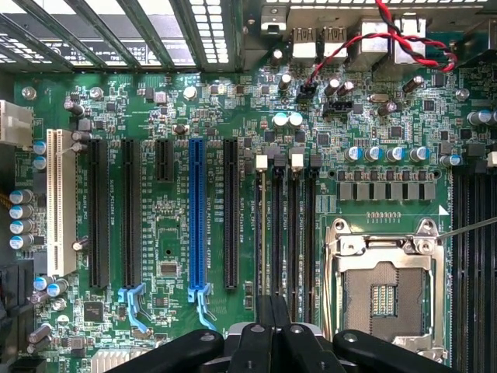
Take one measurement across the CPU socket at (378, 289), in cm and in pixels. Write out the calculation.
Actual size ≈ 7.8 cm
Edges: (324, 289), (444, 289)
Apparent size = 444 − 324 = 120 px
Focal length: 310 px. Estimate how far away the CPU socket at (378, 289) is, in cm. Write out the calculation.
Distance = focal length × actual size / apparent size = 310 × 7.8 / 120 = 20.1 cm
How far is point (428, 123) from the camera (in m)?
0.19
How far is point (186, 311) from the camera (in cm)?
19.3
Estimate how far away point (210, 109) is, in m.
0.19
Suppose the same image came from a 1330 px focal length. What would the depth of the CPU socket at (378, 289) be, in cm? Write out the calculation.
Distance = focal length × actual size / apparent size = 1330 × 7.8 / 120 = 86.5 cm
